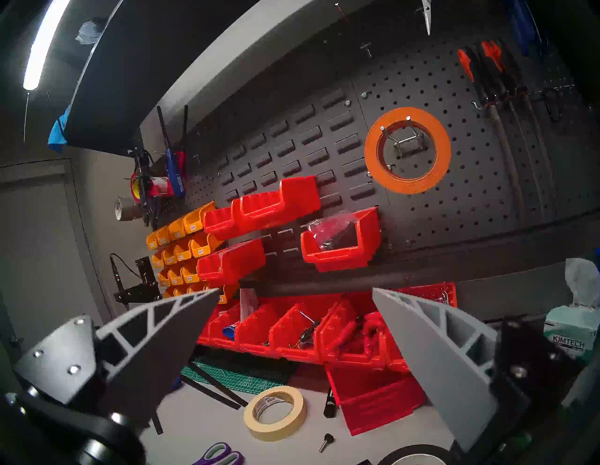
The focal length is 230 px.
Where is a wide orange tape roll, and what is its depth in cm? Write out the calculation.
Pixel: (405, 117)
Opposite edges: (368, 170), (445, 131)
Apparent span = sqrt((445 - 368)^2 + (170 - 131)^2) = 86 px
Real span ≈ 11.0 cm
Distance from the camera = focal length * real span / apparent span = 230 * 11.0 / 86 = 29.4 cm
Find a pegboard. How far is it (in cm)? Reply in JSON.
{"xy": [280, 128], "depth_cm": 53.3}
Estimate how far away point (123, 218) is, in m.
0.778
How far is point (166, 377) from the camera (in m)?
0.073
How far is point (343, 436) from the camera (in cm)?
30.8
